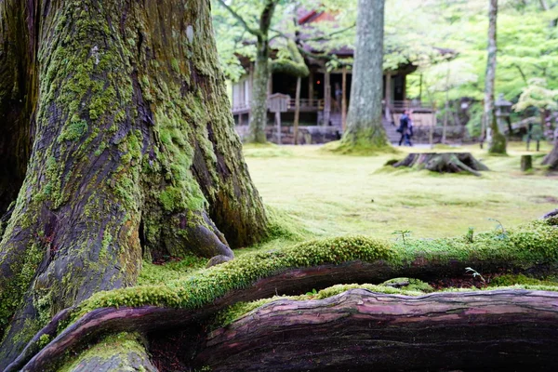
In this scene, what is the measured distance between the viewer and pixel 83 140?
227 cm

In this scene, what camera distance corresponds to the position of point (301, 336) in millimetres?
1697

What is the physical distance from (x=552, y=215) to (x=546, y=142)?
87.3 feet

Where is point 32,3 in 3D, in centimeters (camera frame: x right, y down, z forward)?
(-150, -111, 279)

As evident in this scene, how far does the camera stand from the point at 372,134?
1688cm

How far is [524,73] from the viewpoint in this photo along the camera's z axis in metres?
25.8

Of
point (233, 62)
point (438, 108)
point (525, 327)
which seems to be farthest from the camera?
point (438, 108)

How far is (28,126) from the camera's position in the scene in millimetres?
2949

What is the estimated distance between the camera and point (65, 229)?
6.91ft

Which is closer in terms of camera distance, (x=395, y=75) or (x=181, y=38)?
(x=181, y=38)

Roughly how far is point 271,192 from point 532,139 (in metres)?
24.4

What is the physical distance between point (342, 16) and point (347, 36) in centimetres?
97

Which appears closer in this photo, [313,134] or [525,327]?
[525,327]

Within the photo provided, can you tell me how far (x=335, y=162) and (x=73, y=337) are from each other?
505 inches

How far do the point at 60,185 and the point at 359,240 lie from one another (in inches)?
57.7

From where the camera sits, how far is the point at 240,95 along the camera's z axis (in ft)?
104

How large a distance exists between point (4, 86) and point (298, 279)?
2325 mm

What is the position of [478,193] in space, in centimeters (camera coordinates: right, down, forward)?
(308, 12, 709)

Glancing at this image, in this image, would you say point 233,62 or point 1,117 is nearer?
point 1,117

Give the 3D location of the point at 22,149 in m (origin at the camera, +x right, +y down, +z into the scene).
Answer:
(-1.66, -0.24, 2.98)

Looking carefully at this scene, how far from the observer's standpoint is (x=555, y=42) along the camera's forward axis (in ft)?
71.1

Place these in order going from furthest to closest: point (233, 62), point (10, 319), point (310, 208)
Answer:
point (233, 62)
point (310, 208)
point (10, 319)

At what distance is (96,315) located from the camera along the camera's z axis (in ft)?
5.19
